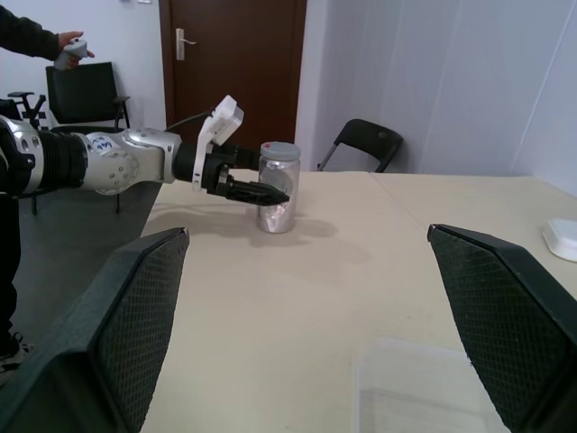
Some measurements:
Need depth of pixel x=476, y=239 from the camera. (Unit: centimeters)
~7.9 cm

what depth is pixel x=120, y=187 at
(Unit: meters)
~0.403 m

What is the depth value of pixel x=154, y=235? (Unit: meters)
~0.090 m

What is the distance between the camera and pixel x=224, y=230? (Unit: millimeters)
~456 mm

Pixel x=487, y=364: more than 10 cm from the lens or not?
No

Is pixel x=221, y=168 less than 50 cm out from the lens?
Yes

